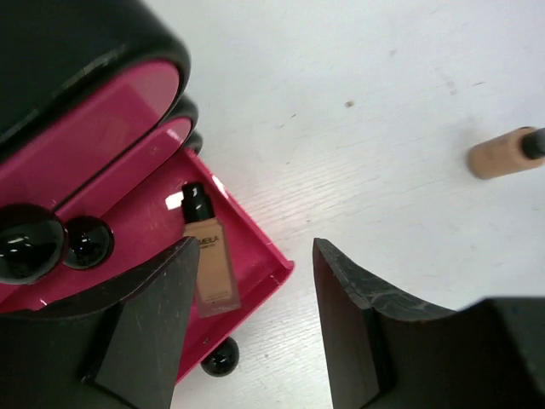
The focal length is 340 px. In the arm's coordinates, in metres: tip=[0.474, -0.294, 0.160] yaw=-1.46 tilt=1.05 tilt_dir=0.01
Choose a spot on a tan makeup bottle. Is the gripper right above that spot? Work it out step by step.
Tan makeup bottle: at (216, 294)
Going straight down, the gripper lands at: (234, 253)
Offset right in the image ≈ -0.014 m
Offset up in the image ≈ -0.031 m
Image right, in the arm's axes = (cos(yaw), sin(yaw)) = (cos(-1.46), sin(-1.46)) = (0.111, -0.994)
Image up, in the arm's axes = (-sin(yaw), cos(yaw)) = (0.994, 0.111)
Move = offset right × image right + offset up × image up = -0.014 × (0.111, -0.994) + (-0.031) × (0.994, 0.111) = (-0.032, 0.010) m
New position = tip + move = (0.474, -0.294) + (-0.032, 0.010) = (0.442, -0.284) m
Length of the move = √((-0.032)² + 0.010²) = 0.034 m
Lined up (within 0.02 m)? 0.034 ≥ 0.02, so no
